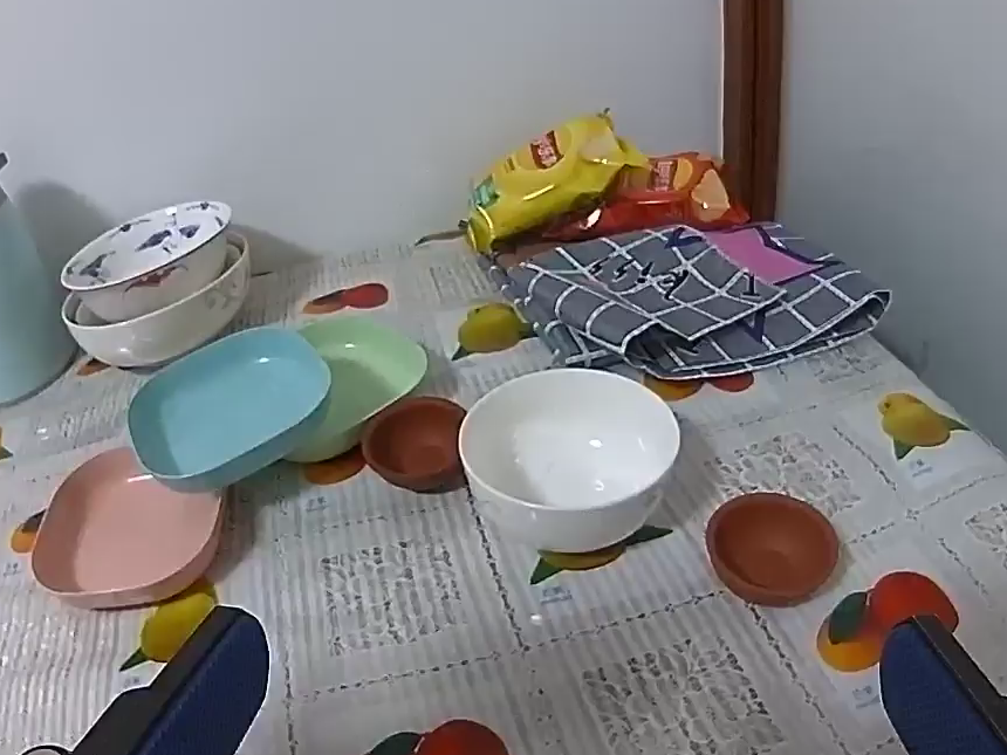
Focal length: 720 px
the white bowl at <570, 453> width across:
4.6 in
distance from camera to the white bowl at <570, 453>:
17.4 in
